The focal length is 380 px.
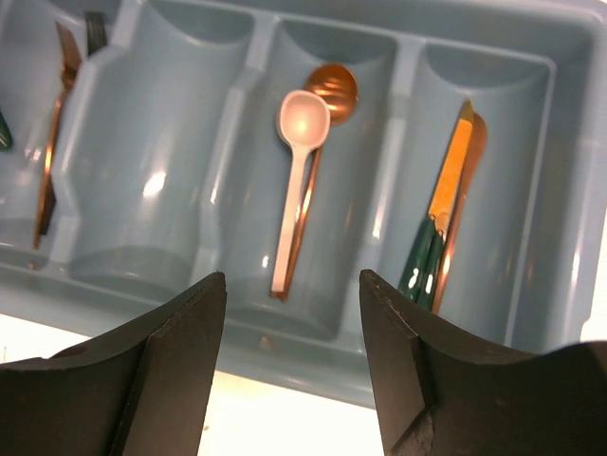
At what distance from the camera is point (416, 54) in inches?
11.62

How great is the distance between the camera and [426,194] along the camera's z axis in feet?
1.082

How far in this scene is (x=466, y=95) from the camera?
1.103 ft

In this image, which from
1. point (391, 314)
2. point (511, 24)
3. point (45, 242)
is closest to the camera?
point (391, 314)

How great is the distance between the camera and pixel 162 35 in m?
0.339

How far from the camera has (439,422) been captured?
0.208 ft

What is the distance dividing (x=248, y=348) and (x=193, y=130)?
0.208 metres

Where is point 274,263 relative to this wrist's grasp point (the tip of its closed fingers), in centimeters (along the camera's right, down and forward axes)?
(-2.2, 0.9, 18.0)

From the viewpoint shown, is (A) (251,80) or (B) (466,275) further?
(B) (466,275)

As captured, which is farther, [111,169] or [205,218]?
[111,169]

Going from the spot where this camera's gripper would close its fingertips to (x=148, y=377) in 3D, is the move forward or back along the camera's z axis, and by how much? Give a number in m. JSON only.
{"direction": "back", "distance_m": 0.073}

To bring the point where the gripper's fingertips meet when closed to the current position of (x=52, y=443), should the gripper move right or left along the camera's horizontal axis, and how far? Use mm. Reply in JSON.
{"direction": "left", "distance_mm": 31}

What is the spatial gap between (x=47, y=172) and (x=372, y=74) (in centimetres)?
31.5

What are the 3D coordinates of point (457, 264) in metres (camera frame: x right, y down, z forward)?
(0.131, 0.029, 0.320)

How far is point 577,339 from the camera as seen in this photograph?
0.753ft

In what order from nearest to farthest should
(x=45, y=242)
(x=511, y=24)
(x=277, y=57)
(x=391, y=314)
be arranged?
(x=391, y=314) < (x=511, y=24) < (x=277, y=57) < (x=45, y=242)

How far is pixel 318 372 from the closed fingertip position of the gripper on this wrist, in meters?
0.116

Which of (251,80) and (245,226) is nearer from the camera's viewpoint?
(251,80)

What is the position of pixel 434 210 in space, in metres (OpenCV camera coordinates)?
(0.112, -0.018, 0.324)

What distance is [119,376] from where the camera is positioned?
0.212 feet

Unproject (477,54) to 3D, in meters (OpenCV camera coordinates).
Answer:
(0.138, -0.141, 0.297)

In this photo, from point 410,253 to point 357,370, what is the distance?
12.1 centimetres

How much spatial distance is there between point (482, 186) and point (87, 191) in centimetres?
33.1

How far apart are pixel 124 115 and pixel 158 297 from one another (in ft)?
0.524

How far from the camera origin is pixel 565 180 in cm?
24.7

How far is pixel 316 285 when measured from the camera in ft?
1.070

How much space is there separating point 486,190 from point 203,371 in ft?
0.954
